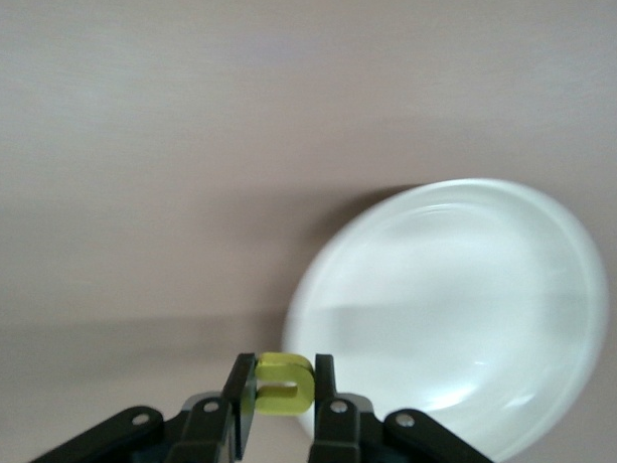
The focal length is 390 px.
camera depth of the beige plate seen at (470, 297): 9.8 inches
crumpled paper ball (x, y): Not in the image
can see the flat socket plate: No
